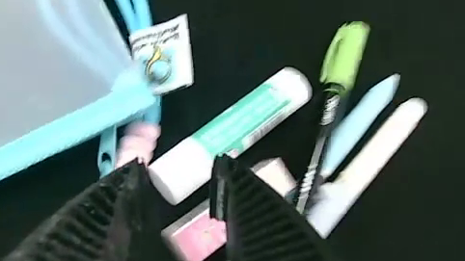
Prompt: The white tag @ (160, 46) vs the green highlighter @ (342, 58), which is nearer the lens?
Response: The white tag.

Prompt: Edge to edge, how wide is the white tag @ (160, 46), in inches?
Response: 0.9 in.

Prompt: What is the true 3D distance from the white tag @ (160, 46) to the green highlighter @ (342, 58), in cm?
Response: 9.7 cm.

